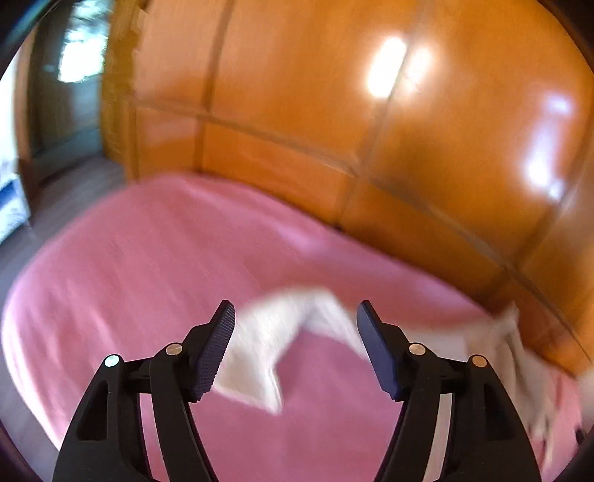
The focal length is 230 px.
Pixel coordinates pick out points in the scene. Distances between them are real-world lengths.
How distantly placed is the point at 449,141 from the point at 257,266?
375 millimetres

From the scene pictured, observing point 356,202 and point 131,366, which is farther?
point 356,202

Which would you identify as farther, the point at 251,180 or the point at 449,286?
the point at 251,180

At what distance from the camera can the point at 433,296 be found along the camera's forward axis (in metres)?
0.376

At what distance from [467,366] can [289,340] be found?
22.5 cm

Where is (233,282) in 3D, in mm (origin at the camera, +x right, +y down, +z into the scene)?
(-86, 48, 304)

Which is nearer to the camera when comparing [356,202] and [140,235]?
[140,235]

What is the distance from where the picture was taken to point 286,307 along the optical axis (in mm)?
283

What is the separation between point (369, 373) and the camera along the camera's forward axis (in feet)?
0.827

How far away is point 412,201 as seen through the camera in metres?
0.379

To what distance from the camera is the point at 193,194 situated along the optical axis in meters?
0.416

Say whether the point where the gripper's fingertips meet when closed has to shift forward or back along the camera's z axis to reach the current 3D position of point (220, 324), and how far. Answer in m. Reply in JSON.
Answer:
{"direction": "back", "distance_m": 0.037}

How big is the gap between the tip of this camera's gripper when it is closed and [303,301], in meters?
0.165

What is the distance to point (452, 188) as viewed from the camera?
13.08 inches

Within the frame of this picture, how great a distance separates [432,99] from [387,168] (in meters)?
0.154

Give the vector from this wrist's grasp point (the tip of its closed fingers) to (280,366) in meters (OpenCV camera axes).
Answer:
(-0.018, 0.101, 0.108)

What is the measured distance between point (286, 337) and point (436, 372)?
8.74 inches

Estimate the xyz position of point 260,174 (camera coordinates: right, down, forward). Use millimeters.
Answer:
(-78, -156, 474)

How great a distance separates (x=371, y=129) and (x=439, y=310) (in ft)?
1.131

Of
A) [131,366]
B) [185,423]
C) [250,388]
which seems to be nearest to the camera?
[185,423]

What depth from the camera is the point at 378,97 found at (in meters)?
0.306

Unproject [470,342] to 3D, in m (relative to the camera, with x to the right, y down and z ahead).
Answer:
(0.303, 0.168, 0.295)

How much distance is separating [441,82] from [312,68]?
0.224 m

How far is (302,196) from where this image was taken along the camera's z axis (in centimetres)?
46.6

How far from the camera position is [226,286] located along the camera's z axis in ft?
0.974

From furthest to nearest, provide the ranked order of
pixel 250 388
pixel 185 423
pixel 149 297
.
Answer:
pixel 149 297
pixel 250 388
pixel 185 423

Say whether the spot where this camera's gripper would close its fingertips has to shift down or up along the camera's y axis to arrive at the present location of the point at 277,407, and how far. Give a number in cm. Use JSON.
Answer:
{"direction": "down", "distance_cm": 13.5}
